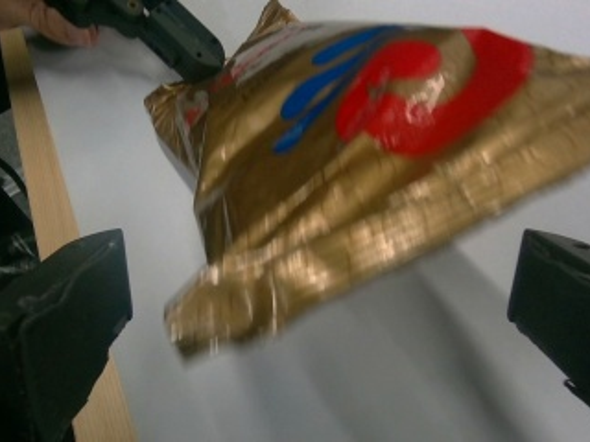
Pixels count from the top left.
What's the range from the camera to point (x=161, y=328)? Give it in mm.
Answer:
155
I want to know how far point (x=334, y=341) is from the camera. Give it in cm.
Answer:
13.9
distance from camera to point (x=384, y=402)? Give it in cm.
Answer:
12.7
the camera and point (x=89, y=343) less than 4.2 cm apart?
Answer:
no
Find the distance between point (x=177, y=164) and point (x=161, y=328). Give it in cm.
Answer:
7.9
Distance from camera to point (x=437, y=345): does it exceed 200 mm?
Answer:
no
